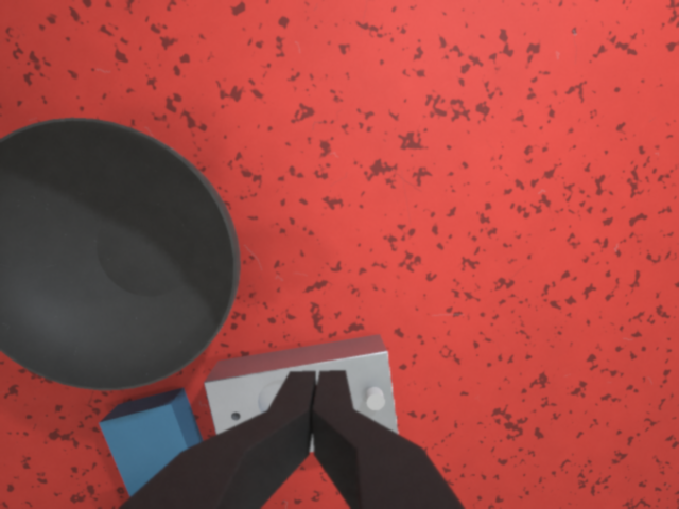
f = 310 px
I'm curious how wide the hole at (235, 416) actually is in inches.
0.2
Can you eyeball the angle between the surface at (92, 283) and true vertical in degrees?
64
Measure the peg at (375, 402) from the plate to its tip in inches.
0.3
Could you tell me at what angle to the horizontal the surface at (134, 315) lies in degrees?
27
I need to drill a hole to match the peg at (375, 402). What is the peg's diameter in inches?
0.4
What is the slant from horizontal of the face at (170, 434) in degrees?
0
